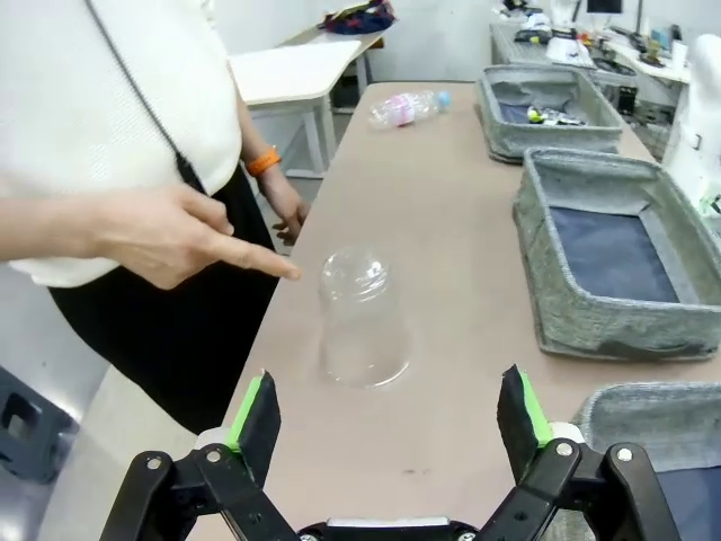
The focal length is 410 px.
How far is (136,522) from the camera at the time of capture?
69mm

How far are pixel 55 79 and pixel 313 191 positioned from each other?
2133 millimetres

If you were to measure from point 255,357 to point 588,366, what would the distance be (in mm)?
327

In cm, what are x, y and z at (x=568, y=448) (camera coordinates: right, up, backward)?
(5.2, -4.4, -9.0)

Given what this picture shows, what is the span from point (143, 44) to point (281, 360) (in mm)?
345

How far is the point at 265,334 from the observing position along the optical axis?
0.414 metres

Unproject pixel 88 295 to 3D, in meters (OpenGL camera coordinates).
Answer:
(-0.303, -0.022, -0.377)

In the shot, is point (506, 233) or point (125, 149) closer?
point (125, 149)

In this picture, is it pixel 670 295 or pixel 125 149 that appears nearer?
pixel 125 149

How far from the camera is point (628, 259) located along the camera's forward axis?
43.4cm

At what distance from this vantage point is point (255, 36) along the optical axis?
2025mm

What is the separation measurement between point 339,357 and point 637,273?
362 millimetres

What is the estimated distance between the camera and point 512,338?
381mm

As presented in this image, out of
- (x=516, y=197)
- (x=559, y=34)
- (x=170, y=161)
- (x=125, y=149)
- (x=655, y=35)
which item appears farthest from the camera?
(x=655, y=35)

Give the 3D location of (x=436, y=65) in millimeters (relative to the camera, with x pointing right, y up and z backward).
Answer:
(562, 1653, -2914)

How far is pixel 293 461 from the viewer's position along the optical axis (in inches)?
12.34

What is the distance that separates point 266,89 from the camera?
102.1cm

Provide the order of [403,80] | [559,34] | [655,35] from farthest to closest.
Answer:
[403,80]
[655,35]
[559,34]

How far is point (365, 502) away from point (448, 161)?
51.2cm

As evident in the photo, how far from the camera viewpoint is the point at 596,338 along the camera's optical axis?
1.064ft

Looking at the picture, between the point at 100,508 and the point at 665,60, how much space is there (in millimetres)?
3086

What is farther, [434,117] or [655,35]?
[655,35]

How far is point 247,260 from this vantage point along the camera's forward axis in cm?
32.2
